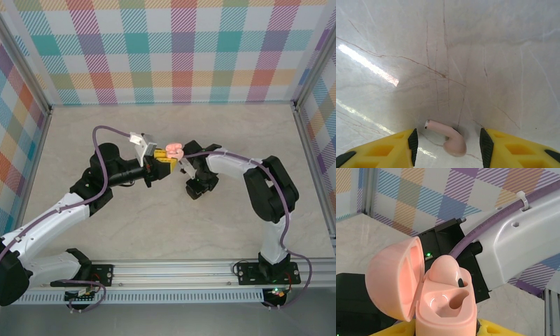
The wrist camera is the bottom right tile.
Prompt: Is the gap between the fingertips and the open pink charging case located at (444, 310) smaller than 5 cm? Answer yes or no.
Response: yes

